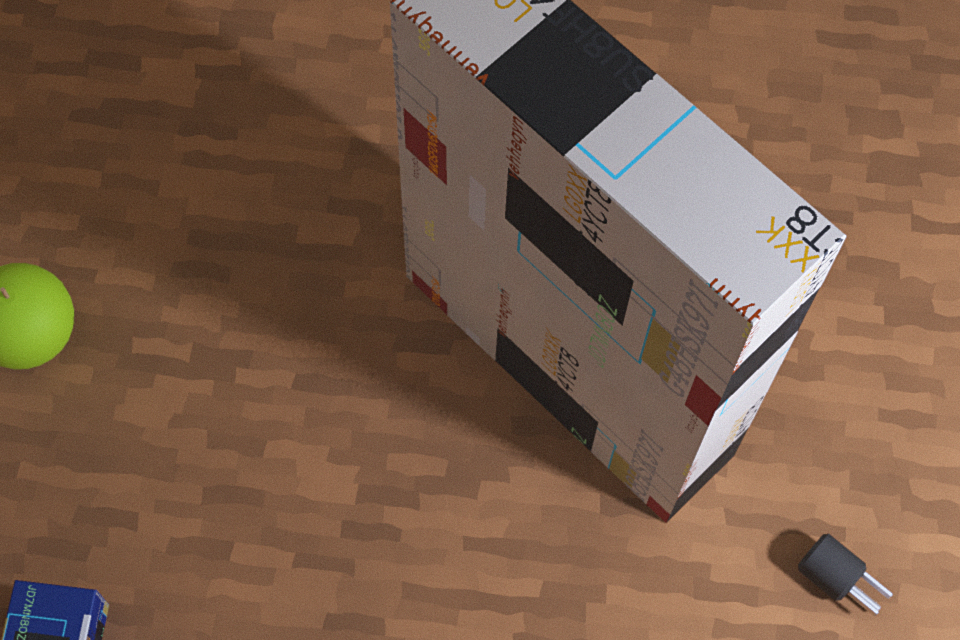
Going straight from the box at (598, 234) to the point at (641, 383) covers 11 centimetres.
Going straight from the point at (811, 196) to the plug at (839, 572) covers 24 centimetres.
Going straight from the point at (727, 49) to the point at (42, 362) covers 46 centimetres.
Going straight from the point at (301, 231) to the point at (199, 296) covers 7 centimetres.
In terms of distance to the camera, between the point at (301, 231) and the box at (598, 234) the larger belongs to the point at (301, 231).
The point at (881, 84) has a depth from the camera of 105 centimetres.
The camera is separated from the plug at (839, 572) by 90 centimetres.
